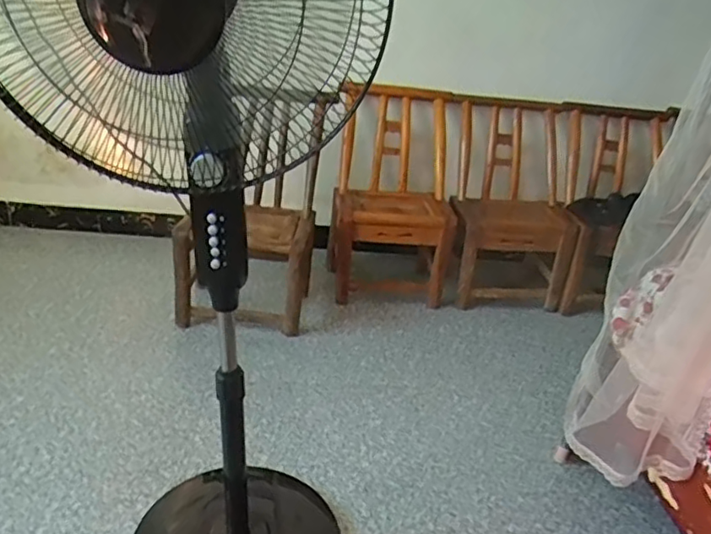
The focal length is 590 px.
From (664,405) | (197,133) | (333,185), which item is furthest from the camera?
(333,185)

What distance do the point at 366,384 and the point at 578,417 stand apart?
1.726ft

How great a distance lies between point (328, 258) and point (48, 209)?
37.76 inches

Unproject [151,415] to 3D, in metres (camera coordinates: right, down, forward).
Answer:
(-0.456, 0.331, 1.323)

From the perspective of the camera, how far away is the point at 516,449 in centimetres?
136.5

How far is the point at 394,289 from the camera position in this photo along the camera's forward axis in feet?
6.191

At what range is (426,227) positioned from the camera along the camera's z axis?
1766 millimetres

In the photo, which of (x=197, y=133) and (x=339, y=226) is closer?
(x=197, y=133)

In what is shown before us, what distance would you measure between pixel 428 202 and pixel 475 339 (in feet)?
1.475

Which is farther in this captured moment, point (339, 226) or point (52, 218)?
point (52, 218)

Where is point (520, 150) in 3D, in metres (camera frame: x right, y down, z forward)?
(0.551, -0.388, 1.977)

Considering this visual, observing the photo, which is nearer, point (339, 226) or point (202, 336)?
point (202, 336)

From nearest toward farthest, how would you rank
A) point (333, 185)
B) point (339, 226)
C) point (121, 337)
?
point (121, 337) < point (339, 226) < point (333, 185)

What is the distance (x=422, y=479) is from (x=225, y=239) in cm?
73.2

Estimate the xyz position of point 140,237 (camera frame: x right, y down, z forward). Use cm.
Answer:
(-75.2, -10.2, 207.1)

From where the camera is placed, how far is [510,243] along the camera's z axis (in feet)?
6.028

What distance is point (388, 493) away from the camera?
119.5cm

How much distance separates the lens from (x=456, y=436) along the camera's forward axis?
1370 millimetres

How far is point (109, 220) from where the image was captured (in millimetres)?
2042

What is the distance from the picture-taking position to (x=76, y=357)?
1490 millimetres

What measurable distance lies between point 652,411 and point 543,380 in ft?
1.891

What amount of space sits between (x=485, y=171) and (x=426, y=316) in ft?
1.745

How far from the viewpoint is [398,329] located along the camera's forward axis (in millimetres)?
1745
